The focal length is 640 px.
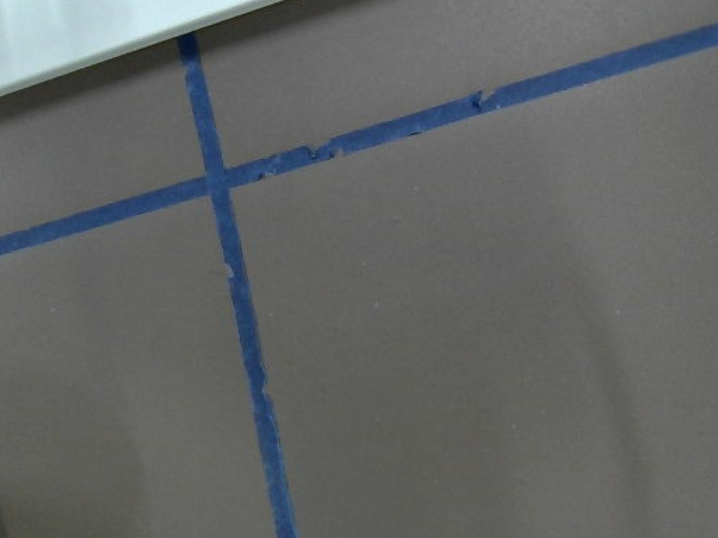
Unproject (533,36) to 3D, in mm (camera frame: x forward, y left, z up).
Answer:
(295, -80, 106)

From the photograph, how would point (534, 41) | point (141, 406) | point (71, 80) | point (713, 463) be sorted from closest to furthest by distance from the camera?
point (713, 463)
point (534, 41)
point (141, 406)
point (71, 80)

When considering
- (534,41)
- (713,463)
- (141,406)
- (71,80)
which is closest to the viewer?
(713,463)

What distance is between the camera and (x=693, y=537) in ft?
0.849

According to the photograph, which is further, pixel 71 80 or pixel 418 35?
pixel 71 80

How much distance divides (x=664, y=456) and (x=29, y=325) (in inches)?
12.09

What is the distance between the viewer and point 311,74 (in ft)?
1.034

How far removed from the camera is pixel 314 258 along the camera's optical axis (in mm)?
305

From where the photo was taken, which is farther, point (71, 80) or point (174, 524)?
point (71, 80)

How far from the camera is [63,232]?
0.334m

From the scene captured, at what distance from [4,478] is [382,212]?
233 millimetres

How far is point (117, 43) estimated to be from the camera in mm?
331

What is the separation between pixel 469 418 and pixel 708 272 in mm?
119

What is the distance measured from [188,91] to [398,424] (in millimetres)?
194

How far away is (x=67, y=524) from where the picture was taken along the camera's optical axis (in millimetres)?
317

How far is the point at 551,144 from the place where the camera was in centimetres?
28.8

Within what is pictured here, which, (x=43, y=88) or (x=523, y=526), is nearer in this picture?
(x=523, y=526)

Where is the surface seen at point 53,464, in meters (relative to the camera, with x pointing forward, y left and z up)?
(0.322, 0.152, -0.097)

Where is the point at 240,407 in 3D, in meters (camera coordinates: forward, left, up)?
(0.305, 0.056, -0.066)

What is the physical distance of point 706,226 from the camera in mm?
271

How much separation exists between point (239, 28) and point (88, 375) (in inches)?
7.43

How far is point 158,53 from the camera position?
1.095 ft

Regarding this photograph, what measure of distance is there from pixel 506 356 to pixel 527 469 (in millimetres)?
49
